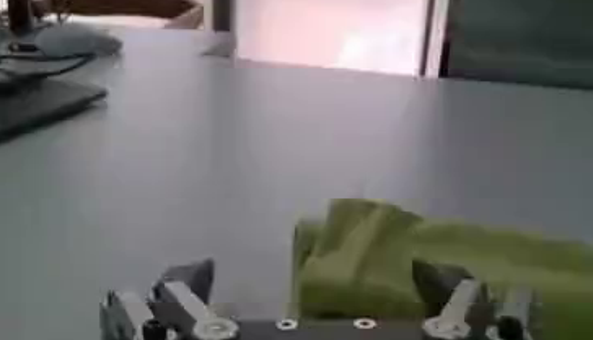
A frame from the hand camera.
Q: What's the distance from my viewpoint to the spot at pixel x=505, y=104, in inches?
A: The camera is 21.8 in from the spot at pixel x=505, y=104.
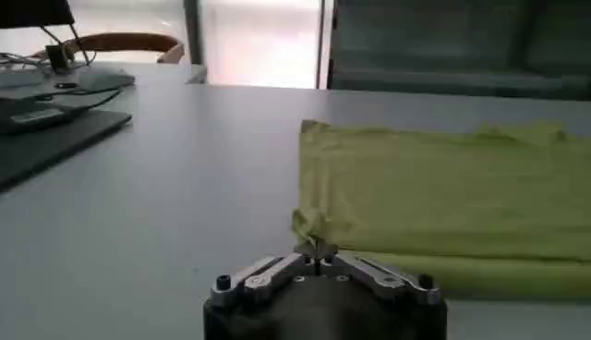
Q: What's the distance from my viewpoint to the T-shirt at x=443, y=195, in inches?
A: The camera is 12.3 in from the T-shirt at x=443, y=195.
